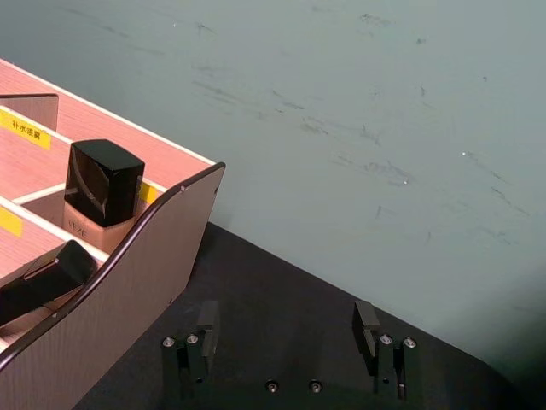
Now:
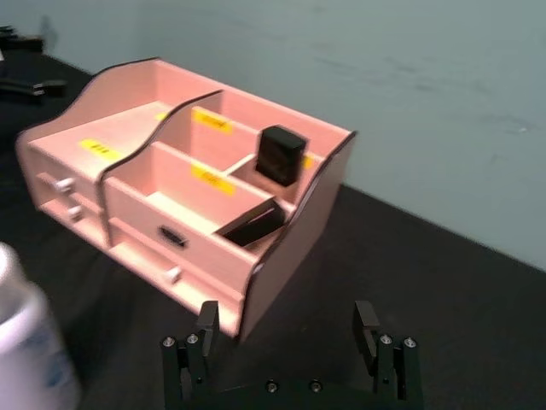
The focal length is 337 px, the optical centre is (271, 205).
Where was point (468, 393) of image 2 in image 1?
out of view
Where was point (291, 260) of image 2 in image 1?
[113, 335]
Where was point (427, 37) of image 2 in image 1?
[313, 74]
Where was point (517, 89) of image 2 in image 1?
[399, 139]
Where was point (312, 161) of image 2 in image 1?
[157, 192]
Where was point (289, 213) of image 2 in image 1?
[100, 265]
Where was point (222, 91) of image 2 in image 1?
[53, 96]
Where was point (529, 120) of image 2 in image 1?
[410, 173]
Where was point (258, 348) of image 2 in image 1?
out of view
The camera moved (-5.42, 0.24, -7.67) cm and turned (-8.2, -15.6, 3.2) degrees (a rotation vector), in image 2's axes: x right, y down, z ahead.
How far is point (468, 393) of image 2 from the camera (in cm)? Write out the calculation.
Same point in image 1: out of view, so can't triangulate
Depth by eye ≈ 28.7 cm
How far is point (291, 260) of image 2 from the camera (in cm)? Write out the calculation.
Same point in image 1: (113, 335)
Lens distortion: small
Corrected for the turn = (113, 335) rotated by (8.2, 15.6, -3.2) degrees = (224, 279)
Disparity in x = 224 − 291 = -67 px
Pixels from centre = 224 − 271 = -47 px
Depth = (focal length × move right − pixels from centre × move ahead) ÷ disparity = (337 × (-5.42) − (-47) × (-7.67)) ÷ (-67) = (-1826.54 − 360.49) ÷ (-67) = -2187.03 ÷ (-67) = 32.6 cm
